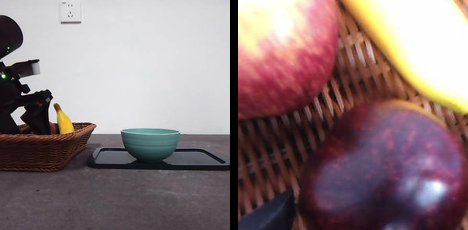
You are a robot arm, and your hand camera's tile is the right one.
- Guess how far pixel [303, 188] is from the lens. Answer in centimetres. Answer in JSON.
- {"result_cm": 11.6}
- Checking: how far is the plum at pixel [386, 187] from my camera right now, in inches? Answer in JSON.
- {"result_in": 4.0}
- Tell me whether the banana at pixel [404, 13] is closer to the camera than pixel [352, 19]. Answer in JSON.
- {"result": true}
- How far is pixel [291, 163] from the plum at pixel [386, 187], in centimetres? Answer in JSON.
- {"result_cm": 7.5}
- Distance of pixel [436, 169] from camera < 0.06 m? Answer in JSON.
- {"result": false}
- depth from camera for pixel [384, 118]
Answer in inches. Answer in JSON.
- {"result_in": 4.4}
